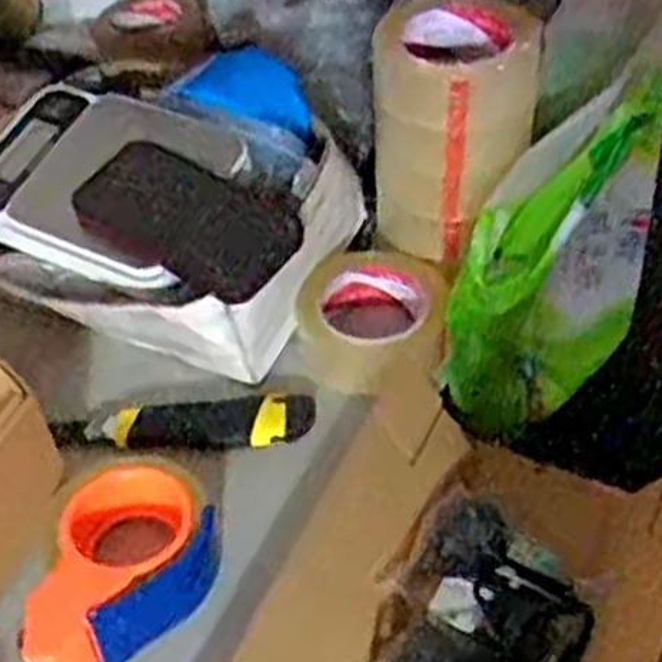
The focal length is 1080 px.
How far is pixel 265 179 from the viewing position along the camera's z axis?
803mm

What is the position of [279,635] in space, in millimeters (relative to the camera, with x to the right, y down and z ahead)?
(-33, 193, 684)

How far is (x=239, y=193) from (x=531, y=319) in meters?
0.27

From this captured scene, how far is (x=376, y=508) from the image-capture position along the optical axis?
0.75 metres

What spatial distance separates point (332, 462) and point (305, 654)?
13.7 cm

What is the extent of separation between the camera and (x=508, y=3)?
0.80 metres

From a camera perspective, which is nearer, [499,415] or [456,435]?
[456,435]

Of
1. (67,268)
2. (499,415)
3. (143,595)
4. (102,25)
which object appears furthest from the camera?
(102,25)

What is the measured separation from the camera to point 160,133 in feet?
2.76

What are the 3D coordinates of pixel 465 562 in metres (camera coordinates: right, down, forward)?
(0.088, 0.152, 0.713)

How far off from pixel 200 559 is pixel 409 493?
165 mm

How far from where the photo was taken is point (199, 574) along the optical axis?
2.191 feet

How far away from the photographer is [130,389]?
85.9cm

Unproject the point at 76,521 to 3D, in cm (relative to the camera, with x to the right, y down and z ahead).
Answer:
(-15.7, 11.7, 66.2)

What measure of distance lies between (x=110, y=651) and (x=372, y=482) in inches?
8.60

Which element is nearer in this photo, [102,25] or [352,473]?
[352,473]

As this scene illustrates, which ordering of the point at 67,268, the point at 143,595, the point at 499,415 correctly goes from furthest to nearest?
1. the point at 499,415
2. the point at 67,268
3. the point at 143,595

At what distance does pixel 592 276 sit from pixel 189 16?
58.2 cm

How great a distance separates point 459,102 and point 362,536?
0.30m

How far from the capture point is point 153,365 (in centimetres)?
85.1

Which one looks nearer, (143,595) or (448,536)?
(143,595)

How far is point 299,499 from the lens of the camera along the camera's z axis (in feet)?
2.42

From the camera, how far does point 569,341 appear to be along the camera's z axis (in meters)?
0.94
